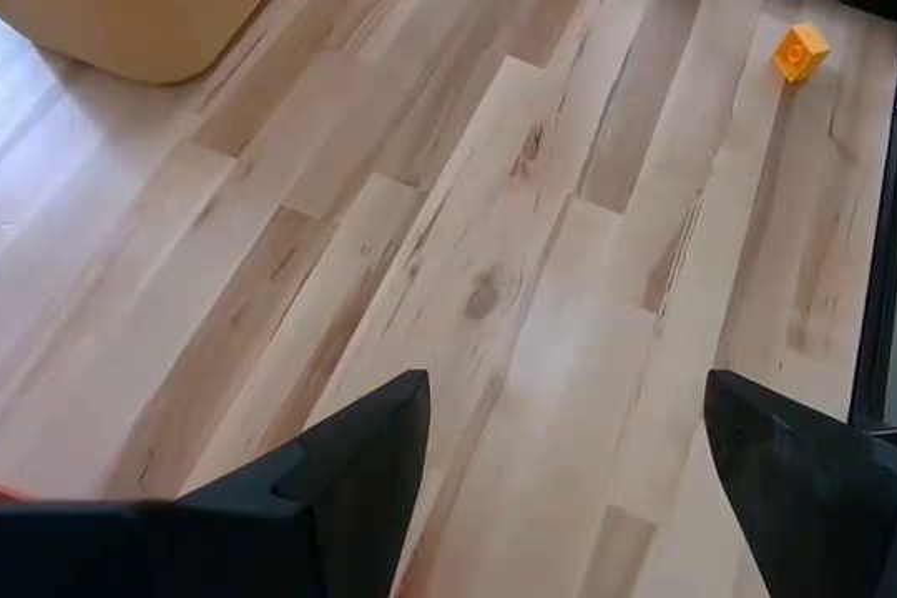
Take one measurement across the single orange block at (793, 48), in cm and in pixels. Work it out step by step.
Physical size ~ 3.7 cm
Endpoints: (782, 38), (816, 67)
Apparent size = sqrt((816 - 782)**2 + (67 - 38)**2) = 45 px
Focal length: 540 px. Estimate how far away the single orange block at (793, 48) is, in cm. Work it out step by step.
Distance = focal length * physical size / apparent size = 540 * 3.7 / 45 = 44.4 cm
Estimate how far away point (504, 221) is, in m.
0.376
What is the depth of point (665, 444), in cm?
33.2
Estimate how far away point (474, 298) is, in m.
0.354
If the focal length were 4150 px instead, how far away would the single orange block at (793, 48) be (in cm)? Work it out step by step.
Distance = focal length * physical size / apparent size = 4150 * 3.7 / 45 = 341.2 cm
